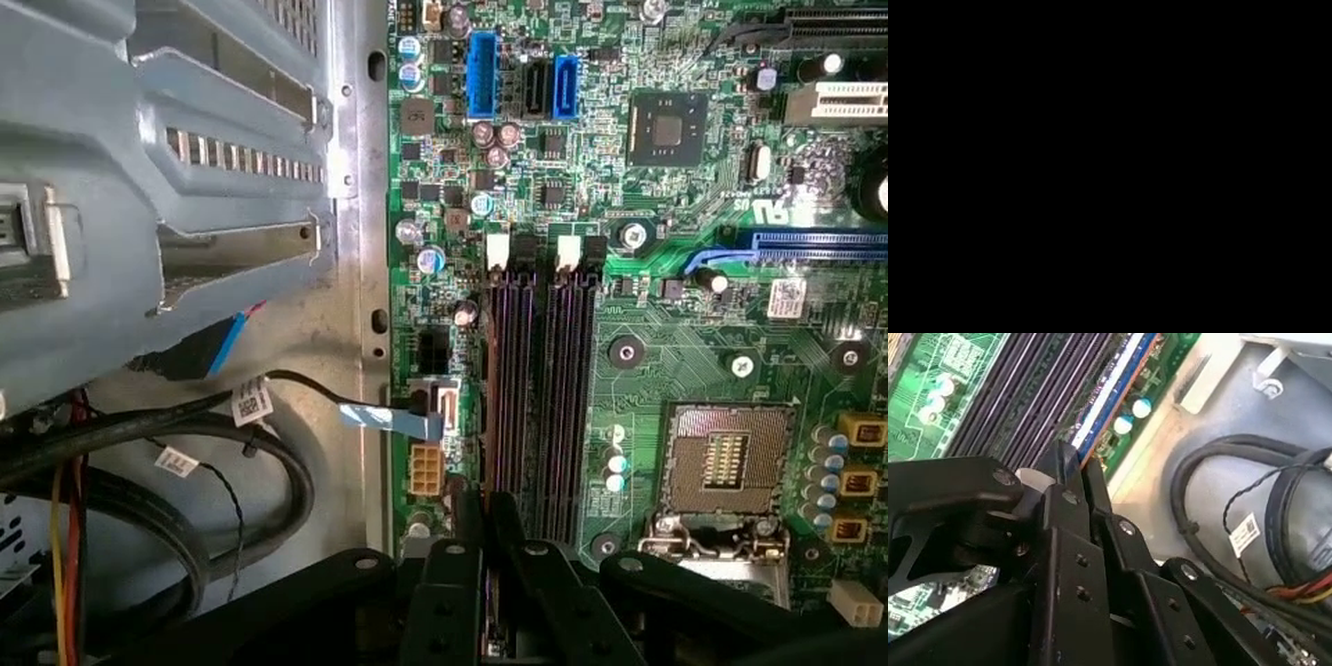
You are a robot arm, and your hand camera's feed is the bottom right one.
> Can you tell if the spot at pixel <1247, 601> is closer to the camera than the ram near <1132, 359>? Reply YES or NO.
NO
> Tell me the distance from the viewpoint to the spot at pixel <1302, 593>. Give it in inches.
8.5in
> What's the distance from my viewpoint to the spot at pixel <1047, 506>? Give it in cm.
11.4cm
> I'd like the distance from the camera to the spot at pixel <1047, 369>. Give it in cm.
17.3cm
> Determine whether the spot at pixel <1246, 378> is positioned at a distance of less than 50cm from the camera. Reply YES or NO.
YES
